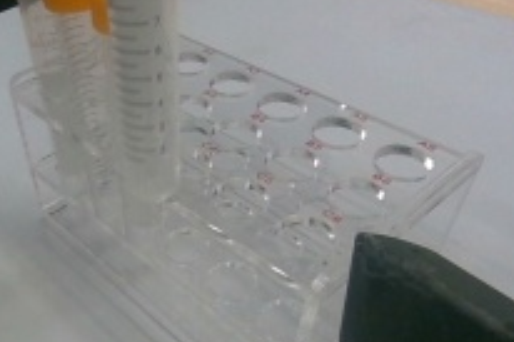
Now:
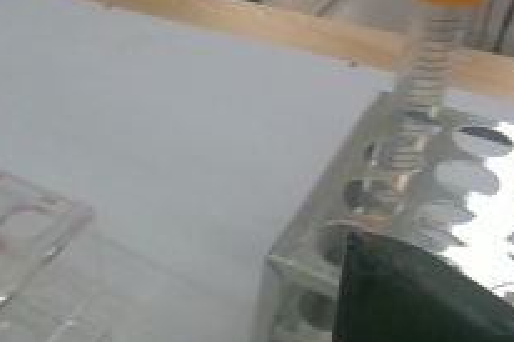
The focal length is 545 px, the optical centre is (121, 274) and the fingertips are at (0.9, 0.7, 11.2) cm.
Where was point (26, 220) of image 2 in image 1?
[403, 163]
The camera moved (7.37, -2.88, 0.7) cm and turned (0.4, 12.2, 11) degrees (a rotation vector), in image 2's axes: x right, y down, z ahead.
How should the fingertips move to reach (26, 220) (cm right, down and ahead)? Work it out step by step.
Same point in image 1: (403, 163)
Lens distortion: small
Corrected for the turn = (403, 163) rotated by (-0.4, -12.2, -11) degrees = (246, 138)
Parallax in x = 246 − 26 = 220 px
Pixels from centre = 246 − 121 = 125 px
Depth = (focal length × move right − pixels from centre × move ahead) ÷ parallax = (545 × 7.37 − 125 × 0.7) ÷ 220 = (4016.65 − 87.5) ÷ 220 = 3929.15 ÷ 220 = 17.9 cm
Right of the camera = (x − centre x) × depth ÷ focal length = (26 − 121) × 17.9 ÷ 545 = -3.1 cm
Down from the camera = (y − centre y) × depth ÷ focal length = (220 − 274) × 17.9 ÷ 545 = -1.8 cm
Offset = (right, down, depth) − fingertips = (-3.1, -1.8, 17.9) − (0.9, 0.7, 11.2) = (-4.0, -2.5, 6.7) cm
Would closing now pinch that exact spot? no
